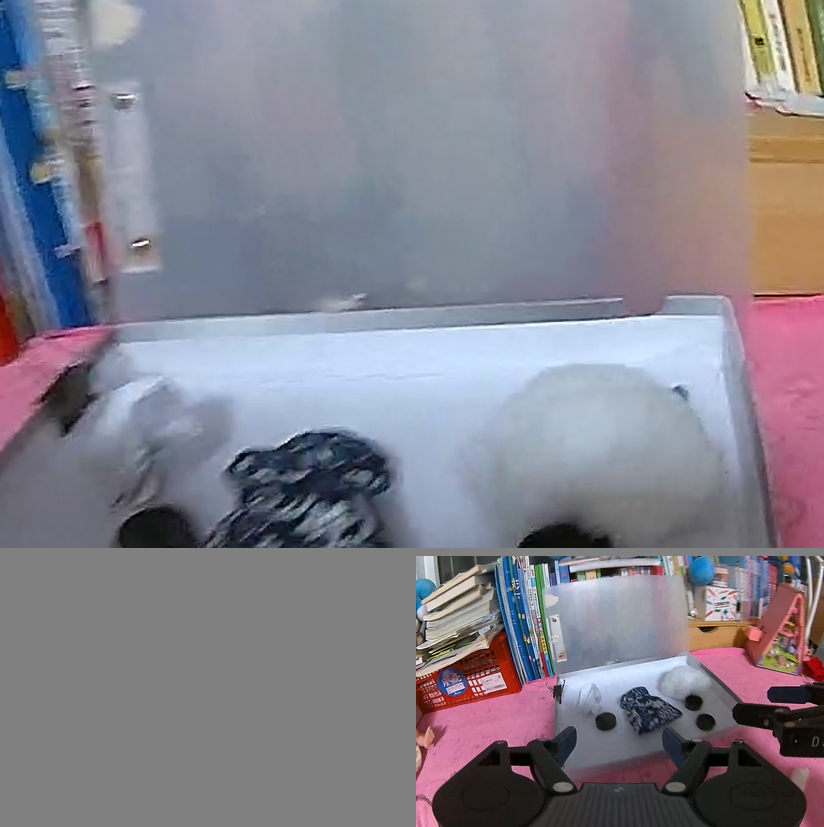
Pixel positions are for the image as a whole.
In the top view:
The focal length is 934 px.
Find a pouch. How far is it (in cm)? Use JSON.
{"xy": [309, 530], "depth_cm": 29.9}
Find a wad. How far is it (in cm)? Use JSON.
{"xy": [601, 454], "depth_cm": 31.1}
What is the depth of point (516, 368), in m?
0.408
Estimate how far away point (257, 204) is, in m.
0.443
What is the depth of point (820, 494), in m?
0.330
